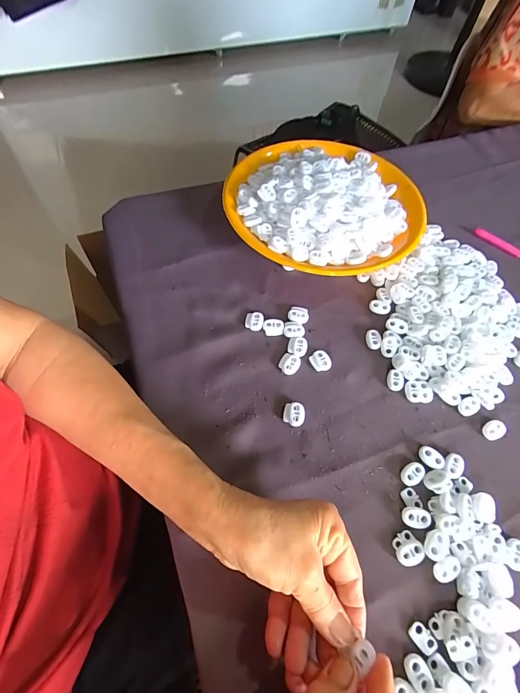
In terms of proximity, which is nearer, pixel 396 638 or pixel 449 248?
pixel 396 638

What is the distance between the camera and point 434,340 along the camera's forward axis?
1.174 ft

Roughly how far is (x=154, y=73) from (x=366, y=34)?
131.0 cm

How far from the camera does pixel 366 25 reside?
6.825 ft

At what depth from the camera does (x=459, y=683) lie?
0.743 feet

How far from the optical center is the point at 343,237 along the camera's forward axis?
385mm

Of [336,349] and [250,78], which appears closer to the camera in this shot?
[336,349]

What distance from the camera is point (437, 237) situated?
44.6cm

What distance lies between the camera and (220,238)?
1.419 ft

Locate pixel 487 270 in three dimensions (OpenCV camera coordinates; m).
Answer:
(0.279, -0.094, 0.420)

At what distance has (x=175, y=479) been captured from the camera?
222 millimetres

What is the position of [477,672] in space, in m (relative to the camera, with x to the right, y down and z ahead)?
(0.146, 0.219, 0.230)

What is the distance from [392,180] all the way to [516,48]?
420 mm

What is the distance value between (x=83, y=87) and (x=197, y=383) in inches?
84.67

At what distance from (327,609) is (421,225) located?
15.19 inches

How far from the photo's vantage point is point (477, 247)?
43.9cm

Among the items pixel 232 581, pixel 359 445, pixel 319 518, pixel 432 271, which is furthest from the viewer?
pixel 432 271

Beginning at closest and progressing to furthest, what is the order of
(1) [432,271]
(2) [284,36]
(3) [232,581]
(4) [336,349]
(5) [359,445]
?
(3) [232,581] < (5) [359,445] < (4) [336,349] < (1) [432,271] < (2) [284,36]

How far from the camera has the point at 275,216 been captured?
393 mm

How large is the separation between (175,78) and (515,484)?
239.9 centimetres

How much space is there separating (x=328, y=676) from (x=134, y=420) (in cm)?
19.6

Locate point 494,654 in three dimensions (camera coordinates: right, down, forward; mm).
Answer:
(157, 206, 229)

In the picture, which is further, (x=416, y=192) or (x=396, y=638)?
(x=416, y=192)
